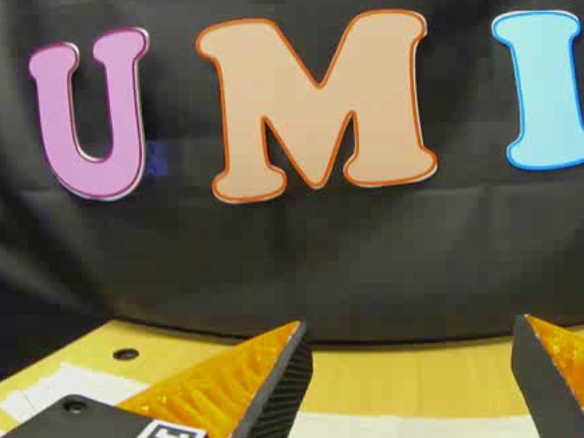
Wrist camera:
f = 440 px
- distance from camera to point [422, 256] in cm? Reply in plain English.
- The range from the camera to point [422, 256] is 60.4 centimeters.
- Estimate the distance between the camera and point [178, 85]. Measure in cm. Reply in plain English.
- From the lens, point [178, 85] is about 58.4 centimeters away.
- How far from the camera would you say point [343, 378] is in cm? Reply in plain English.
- As far as I can tell, point [343, 378] is 61.1 centimeters from the camera.
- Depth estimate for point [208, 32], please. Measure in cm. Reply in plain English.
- In camera coordinates, point [208, 32] has a depth of 56.0 centimeters.
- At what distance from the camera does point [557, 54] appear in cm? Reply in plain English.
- The image puts point [557, 54] at a depth of 50.5 centimeters.
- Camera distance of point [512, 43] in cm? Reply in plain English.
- In this image, the depth of point [512, 43] is roughly 51.8 centimeters.
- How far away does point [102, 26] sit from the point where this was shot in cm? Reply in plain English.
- The range from the camera to point [102, 26] is 58.1 centimeters.
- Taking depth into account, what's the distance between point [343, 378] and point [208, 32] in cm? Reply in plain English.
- From point [343, 378] to point [208, 32] it is 60.4 centimeters.
